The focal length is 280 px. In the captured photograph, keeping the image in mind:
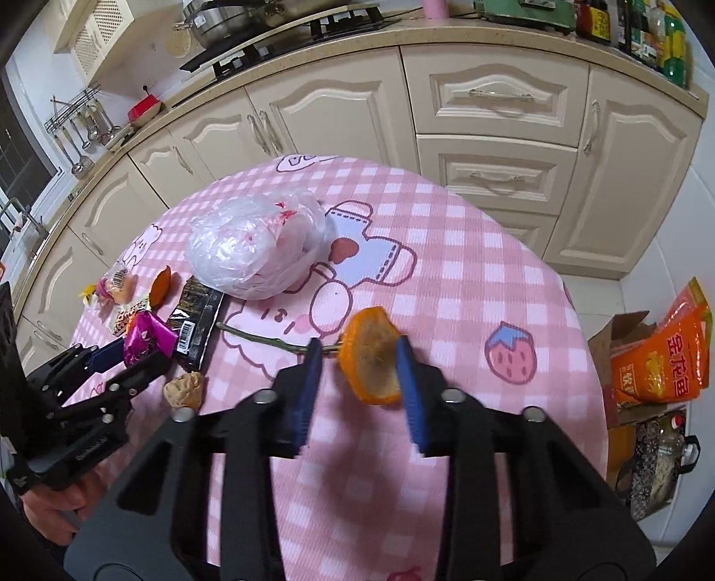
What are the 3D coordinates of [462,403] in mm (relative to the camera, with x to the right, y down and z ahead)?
(32, 40, 75)

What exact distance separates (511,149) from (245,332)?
0.645 meters

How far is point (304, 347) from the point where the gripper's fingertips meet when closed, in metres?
0.035

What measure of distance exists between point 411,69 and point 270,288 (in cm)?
53.9

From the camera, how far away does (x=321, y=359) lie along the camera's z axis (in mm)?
111

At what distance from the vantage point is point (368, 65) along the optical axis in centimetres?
45.6

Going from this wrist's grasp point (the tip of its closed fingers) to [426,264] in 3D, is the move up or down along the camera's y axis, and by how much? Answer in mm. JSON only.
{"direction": "up", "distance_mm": 43}

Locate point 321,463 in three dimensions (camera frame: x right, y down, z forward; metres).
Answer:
(-0.018, 0.088, 0.107)

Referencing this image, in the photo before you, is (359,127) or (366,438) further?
(359,127)

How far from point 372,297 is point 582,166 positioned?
2.226 feet

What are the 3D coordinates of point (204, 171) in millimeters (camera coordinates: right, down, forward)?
(-570, -382, 848)

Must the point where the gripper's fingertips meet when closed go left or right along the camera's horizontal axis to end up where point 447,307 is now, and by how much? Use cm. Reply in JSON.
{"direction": "right", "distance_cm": 4.4}

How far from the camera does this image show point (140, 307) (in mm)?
202

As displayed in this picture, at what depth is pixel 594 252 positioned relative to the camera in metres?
0.663

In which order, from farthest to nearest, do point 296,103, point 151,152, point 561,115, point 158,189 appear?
point 158,189 > point 151,152 > point 296,103 > point 561,115

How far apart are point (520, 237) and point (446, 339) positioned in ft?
2.533

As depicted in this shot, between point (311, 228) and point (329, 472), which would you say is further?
point (311, 228)

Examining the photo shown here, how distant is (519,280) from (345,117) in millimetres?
599

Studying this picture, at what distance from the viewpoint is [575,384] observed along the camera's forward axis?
9.4 cm

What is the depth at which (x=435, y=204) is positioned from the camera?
0.182 meters

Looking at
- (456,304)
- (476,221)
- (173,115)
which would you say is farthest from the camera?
(173,115)

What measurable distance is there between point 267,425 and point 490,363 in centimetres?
10.0

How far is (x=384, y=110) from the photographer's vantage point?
54.2cm

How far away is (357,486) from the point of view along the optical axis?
0.318ft

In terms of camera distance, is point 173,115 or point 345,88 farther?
point 173,115

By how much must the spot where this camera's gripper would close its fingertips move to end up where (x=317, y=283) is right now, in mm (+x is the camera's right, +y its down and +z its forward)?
(-27, -32, 39)

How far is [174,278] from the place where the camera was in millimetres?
215
